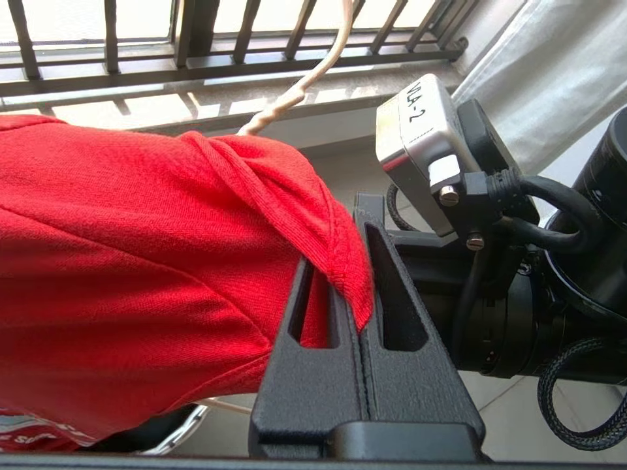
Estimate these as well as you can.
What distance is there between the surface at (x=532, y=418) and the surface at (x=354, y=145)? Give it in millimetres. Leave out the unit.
978
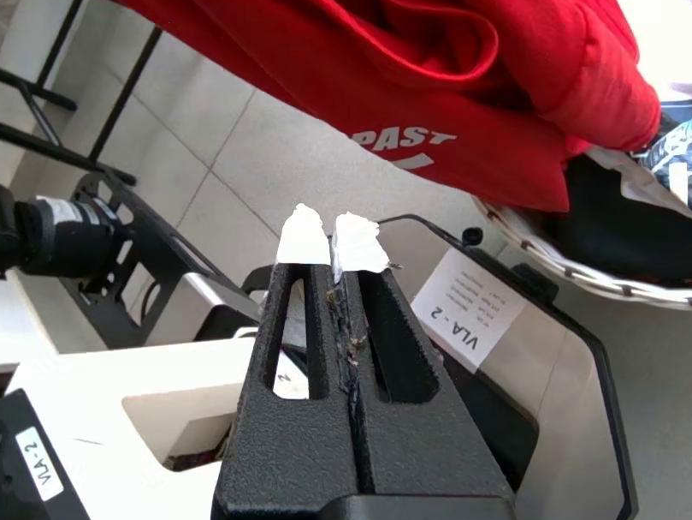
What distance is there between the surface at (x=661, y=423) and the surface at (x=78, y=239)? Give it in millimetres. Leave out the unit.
743
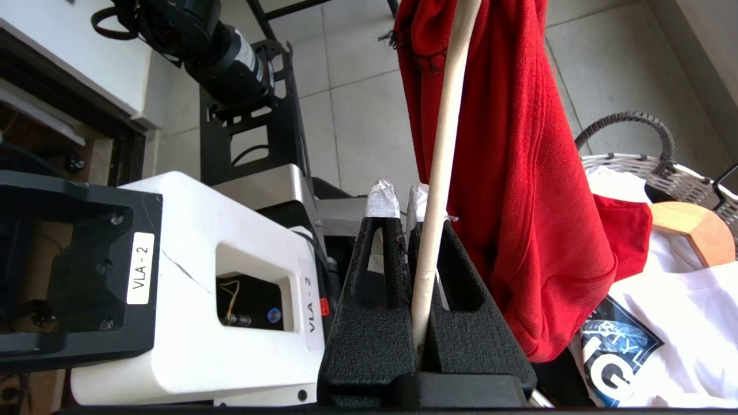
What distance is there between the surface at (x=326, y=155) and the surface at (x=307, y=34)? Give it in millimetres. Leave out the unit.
476
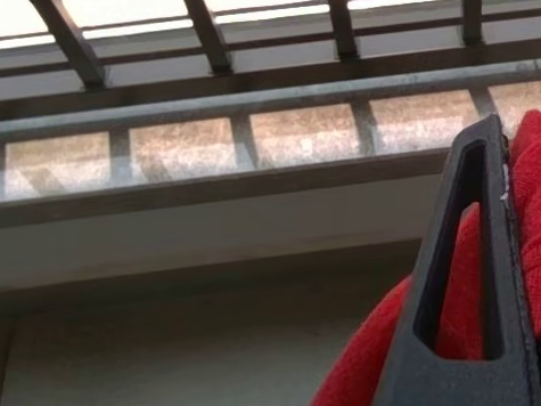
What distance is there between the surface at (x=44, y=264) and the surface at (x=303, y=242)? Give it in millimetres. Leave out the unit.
305
